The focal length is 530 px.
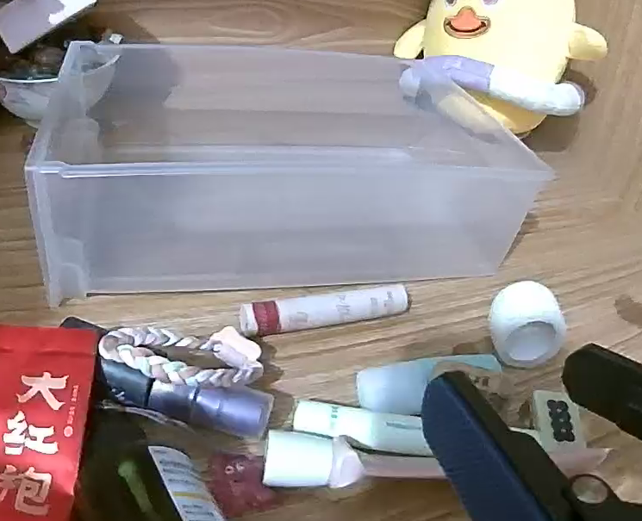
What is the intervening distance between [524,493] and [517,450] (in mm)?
11

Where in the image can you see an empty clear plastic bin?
(272, 177)

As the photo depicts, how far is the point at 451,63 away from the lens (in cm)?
39.8

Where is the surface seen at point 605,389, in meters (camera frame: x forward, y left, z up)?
(0.133, -0.083, -0.037)

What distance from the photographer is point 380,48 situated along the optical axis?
50.7cm

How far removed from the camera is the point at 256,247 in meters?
0.242

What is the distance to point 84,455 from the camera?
0.154m

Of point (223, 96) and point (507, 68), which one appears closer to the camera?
point (223, 96)

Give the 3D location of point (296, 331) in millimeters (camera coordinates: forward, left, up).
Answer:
(248, 11, -34)

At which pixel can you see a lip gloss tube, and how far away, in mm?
(324, 311), 245 mm

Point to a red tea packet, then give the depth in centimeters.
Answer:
[4, 496], 13.3 centimeters

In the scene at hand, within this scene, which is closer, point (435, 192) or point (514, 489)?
point (514, 489)

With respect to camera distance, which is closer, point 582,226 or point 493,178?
point 493,178

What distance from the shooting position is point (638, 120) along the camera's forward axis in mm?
401

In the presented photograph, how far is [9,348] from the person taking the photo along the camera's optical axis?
0.568 feet

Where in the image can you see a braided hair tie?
(177,354)

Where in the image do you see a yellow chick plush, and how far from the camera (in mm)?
[505,40], 387 mm

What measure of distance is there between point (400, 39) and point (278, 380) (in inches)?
16.03

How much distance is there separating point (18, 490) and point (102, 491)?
0.032 meters

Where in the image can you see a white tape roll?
[529, 324]

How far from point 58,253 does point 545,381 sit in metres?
0.244

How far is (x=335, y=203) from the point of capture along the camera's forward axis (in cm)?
23.6

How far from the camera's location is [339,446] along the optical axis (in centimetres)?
18.3
